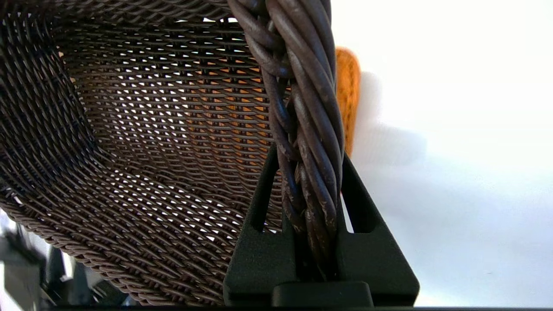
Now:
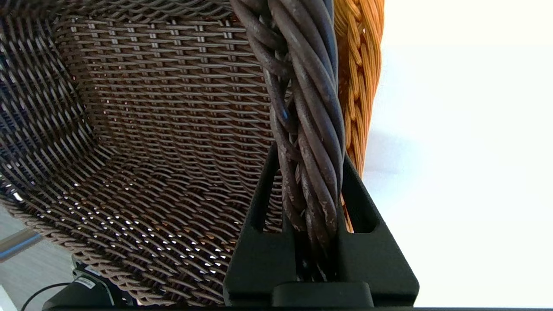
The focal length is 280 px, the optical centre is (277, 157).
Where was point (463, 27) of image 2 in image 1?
[425, 95]
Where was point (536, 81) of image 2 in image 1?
[468, 125]
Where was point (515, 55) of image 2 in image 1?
[455, 110]
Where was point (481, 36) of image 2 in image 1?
[435, 100]
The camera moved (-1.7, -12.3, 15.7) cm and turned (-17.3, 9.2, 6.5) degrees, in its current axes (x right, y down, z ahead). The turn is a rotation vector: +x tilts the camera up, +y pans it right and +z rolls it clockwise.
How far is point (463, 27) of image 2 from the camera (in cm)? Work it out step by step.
Match in image 1: (425, 95)
Lens distortion: small
With the camera's turn undone = (425, 95) rotated by (17.3, -9.2, -6.5) degrees = (373, -11)
Shift in x = 373 - 463 = -90 px
Pixels from centre = 373 - 277 = 96 px
Depth = (focal length * move right - pixels from centre * move ahead) / shift = (280 * (-1.7) - 96 * 15.7) / (-90) = (-476 - 1507.2) / (-90) = -1983.2 / (-90) = 22.0 cm
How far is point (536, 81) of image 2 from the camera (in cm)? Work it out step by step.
Match in image 1: (468, 125)
Lens distortion: small
With the camera's turn undone = (468, 125) rotated by (17.3, -9.2, -6.5) degrees = (412, 21)
Shift in x = 412 - 536 = -124 px
Pixels from centre = 412 - 277 = 135 px
Depth = (focal length * move right - pixels from centre * move ahead) / shift = (280 * (-1.7) - 135 * 15.7) / (-124) = (-476 - 2119.5) / (-124) = -2595.5 / (-124) = 20.9 cm
